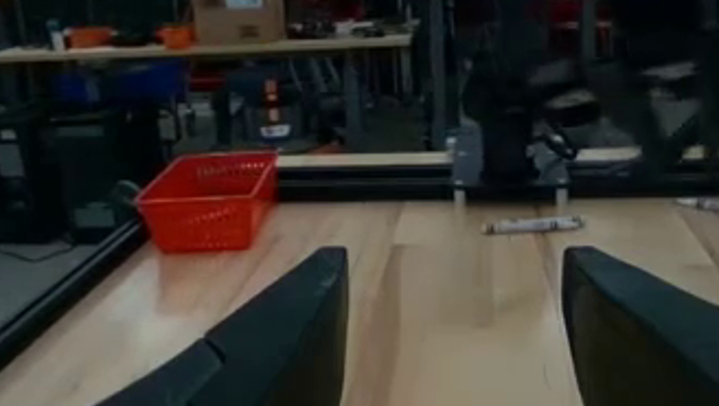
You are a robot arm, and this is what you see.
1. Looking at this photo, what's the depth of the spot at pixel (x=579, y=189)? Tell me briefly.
I'd estimate 29.2 in.
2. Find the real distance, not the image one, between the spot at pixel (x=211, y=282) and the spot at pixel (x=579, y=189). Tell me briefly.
Best guess: 15.2 in.
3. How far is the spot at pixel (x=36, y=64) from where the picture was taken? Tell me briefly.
Its depth is about 119.1 in.
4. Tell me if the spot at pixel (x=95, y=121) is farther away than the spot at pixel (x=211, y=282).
yes
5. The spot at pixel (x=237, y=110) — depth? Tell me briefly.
It's about 106.0 in away.
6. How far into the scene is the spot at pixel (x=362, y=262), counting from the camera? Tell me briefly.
Looks like 25.0 in.
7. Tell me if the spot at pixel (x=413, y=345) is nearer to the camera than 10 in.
no
